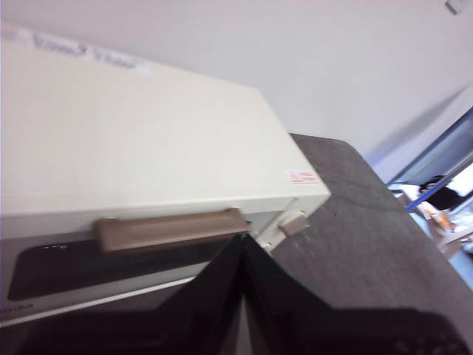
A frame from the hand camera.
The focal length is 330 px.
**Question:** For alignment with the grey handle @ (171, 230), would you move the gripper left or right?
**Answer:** Left.

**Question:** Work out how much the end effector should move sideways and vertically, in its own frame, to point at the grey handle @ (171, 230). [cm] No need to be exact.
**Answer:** 6 centimetres to the left and 6 centimetres down.

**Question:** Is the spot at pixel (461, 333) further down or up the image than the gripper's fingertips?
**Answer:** Down.

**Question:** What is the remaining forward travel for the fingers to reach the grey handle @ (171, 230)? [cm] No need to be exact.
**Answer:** About 13 centimetres.

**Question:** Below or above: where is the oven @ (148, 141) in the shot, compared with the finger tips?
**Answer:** Above.

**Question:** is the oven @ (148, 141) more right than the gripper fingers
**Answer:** no

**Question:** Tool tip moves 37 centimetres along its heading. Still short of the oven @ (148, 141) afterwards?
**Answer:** no

